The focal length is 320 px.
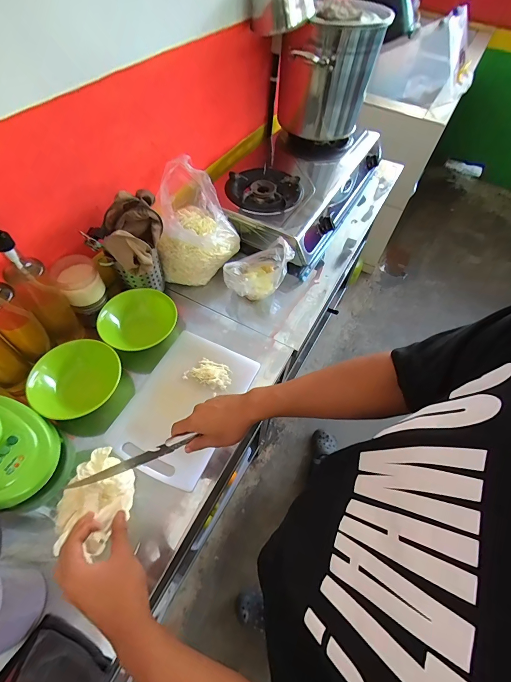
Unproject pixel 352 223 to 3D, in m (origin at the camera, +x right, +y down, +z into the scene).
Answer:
(0.319, -0.390, 1.053)

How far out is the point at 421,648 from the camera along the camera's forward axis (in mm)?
202

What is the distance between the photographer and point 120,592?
1.247 ft

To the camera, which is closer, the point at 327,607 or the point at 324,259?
the point at 327,607

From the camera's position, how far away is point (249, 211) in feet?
2.86

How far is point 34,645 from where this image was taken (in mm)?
446

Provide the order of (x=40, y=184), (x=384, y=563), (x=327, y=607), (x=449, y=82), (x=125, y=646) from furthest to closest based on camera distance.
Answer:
1. (x=449, y=82)
2. (x=40, y=184)
3. (x=125, y=646)
4. (x=327, y=607)
5. (x=384, y=563)

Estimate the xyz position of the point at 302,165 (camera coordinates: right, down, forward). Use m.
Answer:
(0.160, -0.596, 1.081)

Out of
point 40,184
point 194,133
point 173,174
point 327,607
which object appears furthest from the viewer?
point 194,133

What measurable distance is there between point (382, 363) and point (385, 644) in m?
0.30

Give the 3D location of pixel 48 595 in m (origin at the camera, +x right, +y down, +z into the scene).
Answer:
(-0.320, 0.393, 0.492)

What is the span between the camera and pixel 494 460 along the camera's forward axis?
0.718 feet

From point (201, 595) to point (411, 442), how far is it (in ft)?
3.88

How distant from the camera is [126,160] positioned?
707 millimetres

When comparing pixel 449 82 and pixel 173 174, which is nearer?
pixel 173 174

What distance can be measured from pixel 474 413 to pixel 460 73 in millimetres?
1809

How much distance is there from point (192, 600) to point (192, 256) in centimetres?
114.3

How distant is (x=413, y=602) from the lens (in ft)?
0.74

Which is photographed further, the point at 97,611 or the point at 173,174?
the point at 173,174

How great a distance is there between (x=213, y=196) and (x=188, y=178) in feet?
0.26

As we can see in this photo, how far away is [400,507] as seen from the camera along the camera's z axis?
0.28 metres

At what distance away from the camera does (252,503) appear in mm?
1279

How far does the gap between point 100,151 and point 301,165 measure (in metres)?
0.67
